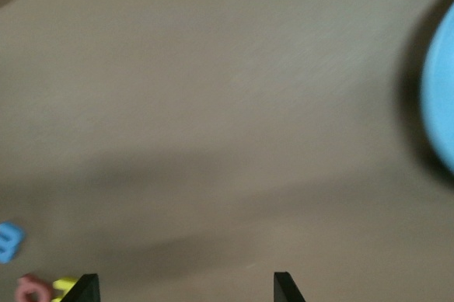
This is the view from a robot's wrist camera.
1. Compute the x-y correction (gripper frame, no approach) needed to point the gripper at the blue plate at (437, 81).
0.192 metres right / 0.119 metres up.
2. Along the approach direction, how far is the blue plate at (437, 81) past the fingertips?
About 0.083 metres.
